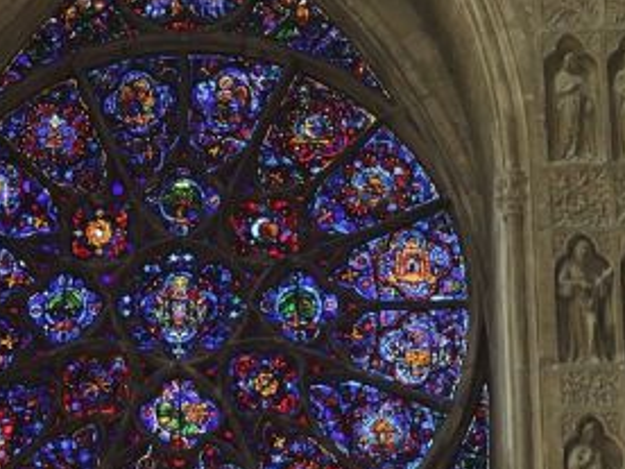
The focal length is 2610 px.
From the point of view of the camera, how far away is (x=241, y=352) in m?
18.0

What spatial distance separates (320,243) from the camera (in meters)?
18.3

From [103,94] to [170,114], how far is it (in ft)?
1.71

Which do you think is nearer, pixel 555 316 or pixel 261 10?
pixel 555 316

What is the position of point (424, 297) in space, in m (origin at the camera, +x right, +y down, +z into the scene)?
(0.78, 0.44, 18.16)

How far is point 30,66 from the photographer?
18945 millimetres

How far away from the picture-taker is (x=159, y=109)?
1895 cm

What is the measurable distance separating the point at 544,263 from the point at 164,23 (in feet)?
13.8

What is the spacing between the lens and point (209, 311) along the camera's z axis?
1817 cm

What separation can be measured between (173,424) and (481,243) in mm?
2444

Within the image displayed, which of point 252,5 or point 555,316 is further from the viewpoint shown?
point 252,5

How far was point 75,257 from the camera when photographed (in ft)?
60.1

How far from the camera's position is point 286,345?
58.8ft

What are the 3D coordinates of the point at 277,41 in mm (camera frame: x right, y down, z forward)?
(-256, -1404, 19058)

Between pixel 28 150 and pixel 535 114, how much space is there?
4.05 m

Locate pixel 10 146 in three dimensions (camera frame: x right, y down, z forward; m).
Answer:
(-2.17, -0.64, 18.72)

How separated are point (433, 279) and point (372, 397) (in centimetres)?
99

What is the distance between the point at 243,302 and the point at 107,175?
4.69 ft

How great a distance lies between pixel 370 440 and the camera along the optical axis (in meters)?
17.7

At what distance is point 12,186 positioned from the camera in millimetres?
18624
